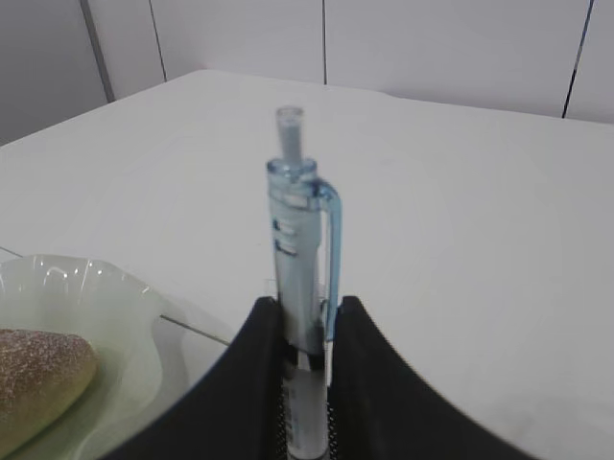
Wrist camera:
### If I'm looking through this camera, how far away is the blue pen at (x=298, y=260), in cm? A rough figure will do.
Seen from the camera, the blue pen at (x=298, y=260) lies at a depth of 10 cm.

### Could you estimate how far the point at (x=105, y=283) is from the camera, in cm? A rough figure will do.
The range from the camera to the point at (x=105, y=283) is 34 cm.

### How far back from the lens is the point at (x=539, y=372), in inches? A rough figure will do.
The point at (x=539, y=372) sits 12 in from the camera.

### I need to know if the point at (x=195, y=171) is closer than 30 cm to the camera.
no

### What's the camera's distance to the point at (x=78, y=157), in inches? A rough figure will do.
The point at (x=78, y=157) is at a depth of 26 in.

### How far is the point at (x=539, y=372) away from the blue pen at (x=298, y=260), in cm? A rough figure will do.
The distance separating the point at (x=539, y=372) and the blue pen at (x=298, y=260) is roughly 28 cm.

